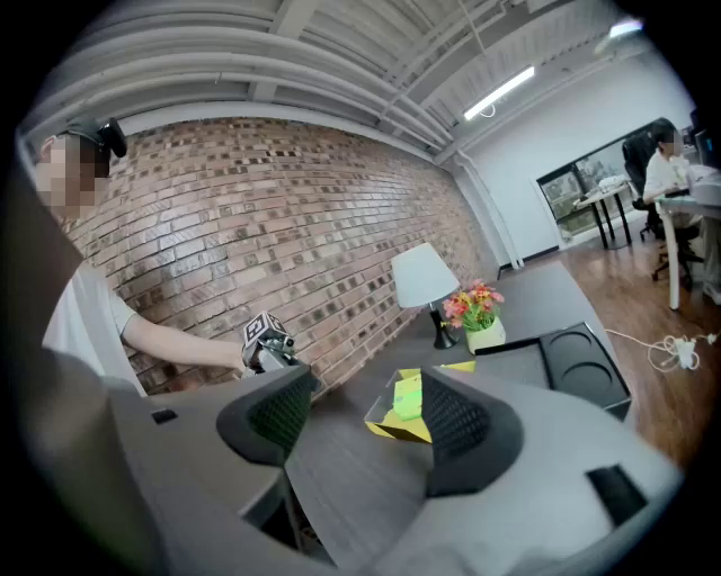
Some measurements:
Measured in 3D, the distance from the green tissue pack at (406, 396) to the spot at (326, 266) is 60 centimeters.
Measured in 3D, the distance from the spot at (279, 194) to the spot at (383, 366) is 90 centimeters.
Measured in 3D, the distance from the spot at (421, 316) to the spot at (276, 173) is 112 centimeters.
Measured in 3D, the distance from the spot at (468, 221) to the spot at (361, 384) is 282 centimeters.
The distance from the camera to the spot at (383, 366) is 63 centimeters.
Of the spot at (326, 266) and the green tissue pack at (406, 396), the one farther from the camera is the spot at (326, 266).
